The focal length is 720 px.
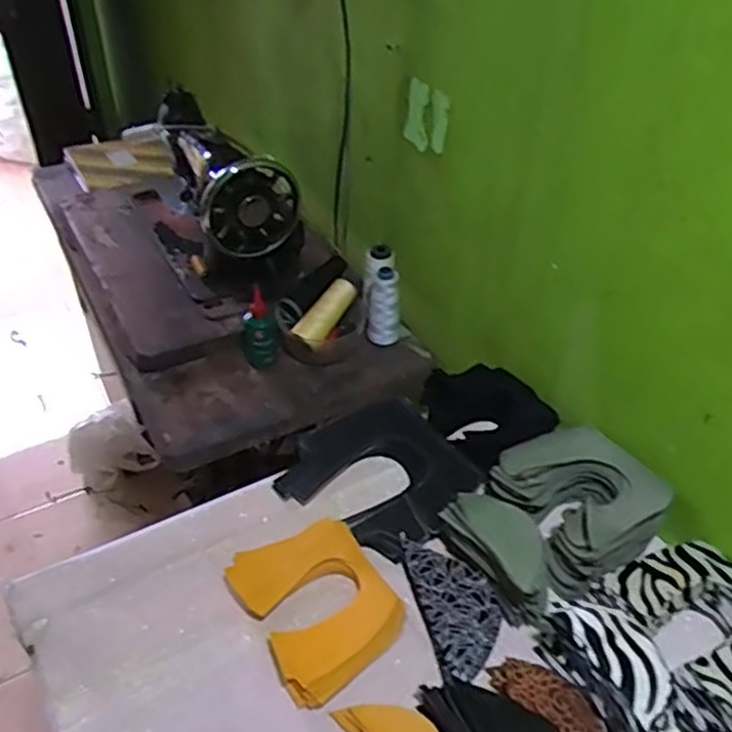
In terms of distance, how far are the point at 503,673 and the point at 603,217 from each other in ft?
1.47

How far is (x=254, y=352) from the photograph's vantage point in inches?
38.31

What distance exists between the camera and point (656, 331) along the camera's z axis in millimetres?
693

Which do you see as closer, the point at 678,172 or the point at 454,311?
the point at 678,172

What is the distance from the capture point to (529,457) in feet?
2.57

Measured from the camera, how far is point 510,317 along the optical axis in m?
0.91

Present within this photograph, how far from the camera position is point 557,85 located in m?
0.74

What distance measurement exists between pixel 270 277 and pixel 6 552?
3.697 feet

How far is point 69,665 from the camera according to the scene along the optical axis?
2.191 feet

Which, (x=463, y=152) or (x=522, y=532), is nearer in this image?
(x=522, y=532)

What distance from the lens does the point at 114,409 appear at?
5.719ft

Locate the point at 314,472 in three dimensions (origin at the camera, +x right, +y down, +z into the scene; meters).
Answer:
(-0.059, 0.121, 0.818)

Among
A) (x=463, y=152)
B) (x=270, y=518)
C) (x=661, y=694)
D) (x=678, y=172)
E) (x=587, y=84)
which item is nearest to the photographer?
(x=661, y=694)

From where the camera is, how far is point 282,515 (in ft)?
2.58

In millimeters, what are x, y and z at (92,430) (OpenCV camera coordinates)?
(-666, 156, 1744)

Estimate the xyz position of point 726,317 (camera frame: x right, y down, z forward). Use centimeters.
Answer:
(31.1, -4.2, 61.7)

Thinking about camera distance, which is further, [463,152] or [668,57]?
[463,152]

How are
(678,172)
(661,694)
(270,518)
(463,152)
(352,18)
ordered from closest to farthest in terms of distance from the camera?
(661,694) → (678,172) → (270,518) → (463,152) → (352,18)

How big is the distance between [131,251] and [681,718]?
102.7 centimetres

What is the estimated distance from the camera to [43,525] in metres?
1.75

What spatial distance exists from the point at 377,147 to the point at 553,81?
414 millimetres

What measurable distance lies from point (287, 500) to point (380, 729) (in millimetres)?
264

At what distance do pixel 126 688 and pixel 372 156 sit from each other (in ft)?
2.64
